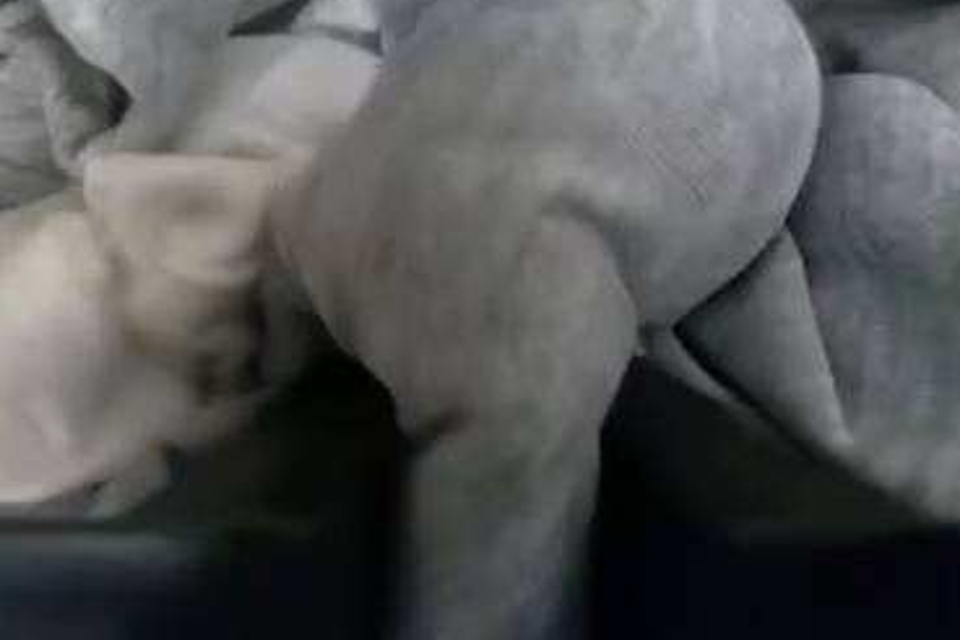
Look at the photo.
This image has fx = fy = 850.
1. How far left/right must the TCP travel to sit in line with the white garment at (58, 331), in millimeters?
left 49 millimeters
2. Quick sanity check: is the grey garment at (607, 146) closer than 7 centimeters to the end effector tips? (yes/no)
yes
